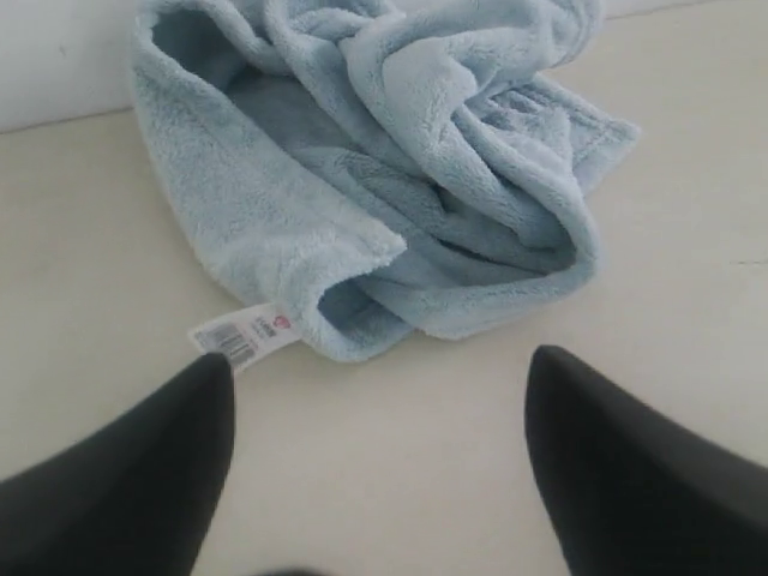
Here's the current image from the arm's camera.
The tag is positioned to the gripper's left.
Along the gripper's pointing direction, the tag lies ahead of the fingertips by 14.3 cm.
